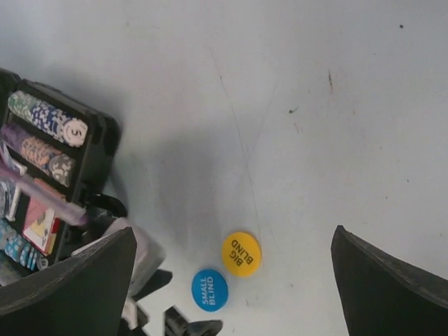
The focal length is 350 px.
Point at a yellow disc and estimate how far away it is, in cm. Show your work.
Location: (241, 251)
Edges: (241, 232), (241, 276)
Size in the image = 276 - 232 = 44 px
True size ≈ 4.9 cm
Depth = focal length · true size / size in the image = 350 · 4.9 / 44 = 39.0 cm
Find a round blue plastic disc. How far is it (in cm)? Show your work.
Location: (210, 285)
Edges: (210, 269), (210, 311)
Size in the image = 311 - 269 = 42 px
True size ≈ 5.0 cm
Depth = focal length · true size / size in the image = 350 · 5.0 / 42 = 41.7 cm
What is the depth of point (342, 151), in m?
0.344
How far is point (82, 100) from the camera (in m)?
0.550
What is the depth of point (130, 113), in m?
0.495
